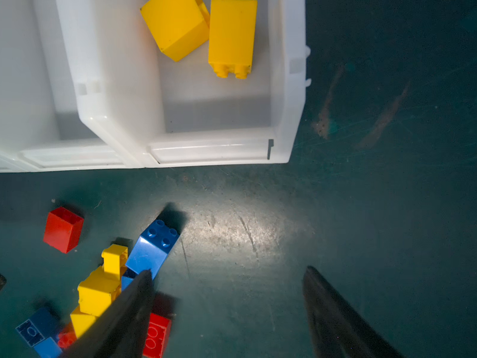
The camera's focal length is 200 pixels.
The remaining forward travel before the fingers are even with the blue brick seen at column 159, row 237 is 9 cm.
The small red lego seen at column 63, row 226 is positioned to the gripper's left.
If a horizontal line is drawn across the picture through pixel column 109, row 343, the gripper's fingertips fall above it.
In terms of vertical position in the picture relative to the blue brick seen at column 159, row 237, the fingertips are further down.
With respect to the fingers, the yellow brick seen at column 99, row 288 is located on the left.
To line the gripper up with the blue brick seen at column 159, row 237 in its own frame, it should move 6 cm to the left and 6 cm down.
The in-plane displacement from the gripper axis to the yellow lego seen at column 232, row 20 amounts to 1 cm to the right and 11 cm up.
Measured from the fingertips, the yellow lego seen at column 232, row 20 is 15 cm away.
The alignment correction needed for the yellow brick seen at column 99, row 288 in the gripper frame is 13 cm to the left and 12 cm down.
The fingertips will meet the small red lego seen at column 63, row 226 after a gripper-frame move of 17 cm to the left, 7 cm down and 11 cm forward.
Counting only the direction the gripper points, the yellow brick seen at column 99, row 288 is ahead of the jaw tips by 8 cm.
